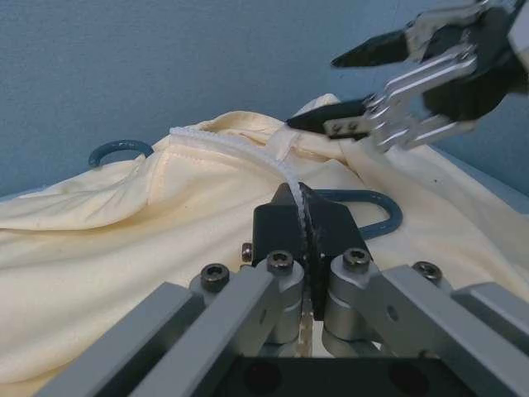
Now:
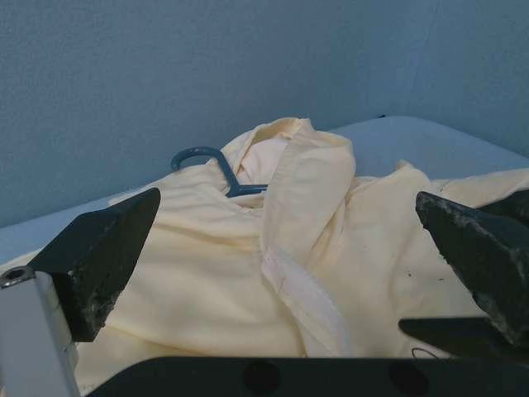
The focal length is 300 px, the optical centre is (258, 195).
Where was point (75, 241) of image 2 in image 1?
on the gripper
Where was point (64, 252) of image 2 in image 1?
on the gripper
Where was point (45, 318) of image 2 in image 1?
on the gripper
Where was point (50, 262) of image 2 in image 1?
on the gripper
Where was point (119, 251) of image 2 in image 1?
on the gripper
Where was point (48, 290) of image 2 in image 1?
on the gripper
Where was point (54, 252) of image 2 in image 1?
on the gripper
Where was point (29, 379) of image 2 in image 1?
on the gripper
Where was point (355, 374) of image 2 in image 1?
on the gripper
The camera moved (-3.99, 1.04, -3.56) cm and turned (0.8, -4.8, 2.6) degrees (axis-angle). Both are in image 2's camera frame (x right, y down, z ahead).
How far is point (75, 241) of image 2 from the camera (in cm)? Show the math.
Match in image 1: it moves with the camera, so can't triangulate
Depth by eye ≈ 10.3 cm
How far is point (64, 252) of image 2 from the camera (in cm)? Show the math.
Match in image 1: it moves with the camera, so can't triangulate
Depth by eye ≈ 9.8 cm
